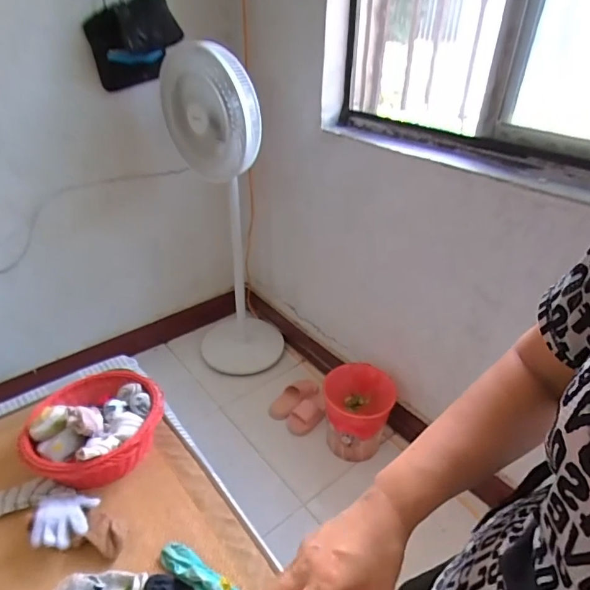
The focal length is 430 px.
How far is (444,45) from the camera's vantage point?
1525 millimetres

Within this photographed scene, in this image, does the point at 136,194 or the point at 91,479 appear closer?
the point at 91,479

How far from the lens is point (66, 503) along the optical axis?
0.800 metres

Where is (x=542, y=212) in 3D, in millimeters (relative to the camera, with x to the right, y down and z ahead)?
(538, -179, 942)

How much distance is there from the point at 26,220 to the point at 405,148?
1.258m

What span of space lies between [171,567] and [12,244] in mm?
1209

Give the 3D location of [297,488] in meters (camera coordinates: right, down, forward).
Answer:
(0.009, 0.617, 1.380)

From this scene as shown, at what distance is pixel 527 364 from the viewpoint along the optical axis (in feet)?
1.294

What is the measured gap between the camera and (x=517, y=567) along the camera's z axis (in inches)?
11.94

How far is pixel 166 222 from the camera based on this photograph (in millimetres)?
1762

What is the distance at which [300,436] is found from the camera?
1.532 meters

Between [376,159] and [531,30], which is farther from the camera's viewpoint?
[376,159]

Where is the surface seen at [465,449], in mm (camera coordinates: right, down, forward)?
(147, 133, 373)

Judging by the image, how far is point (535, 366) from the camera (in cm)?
39.2

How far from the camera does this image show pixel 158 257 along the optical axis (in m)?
1.829

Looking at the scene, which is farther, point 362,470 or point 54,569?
point 362,470

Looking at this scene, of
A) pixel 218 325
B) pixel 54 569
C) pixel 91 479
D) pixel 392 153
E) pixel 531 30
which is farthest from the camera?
pixel 218 325

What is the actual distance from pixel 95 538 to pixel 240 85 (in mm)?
1152

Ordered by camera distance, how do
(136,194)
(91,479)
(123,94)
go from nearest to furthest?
(91,479) → (123,94) → (136,194)

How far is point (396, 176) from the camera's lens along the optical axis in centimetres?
123.8

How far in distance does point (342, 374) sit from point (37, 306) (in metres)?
1.148

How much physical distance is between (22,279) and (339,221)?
3.753 ft

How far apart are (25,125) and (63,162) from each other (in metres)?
0.148
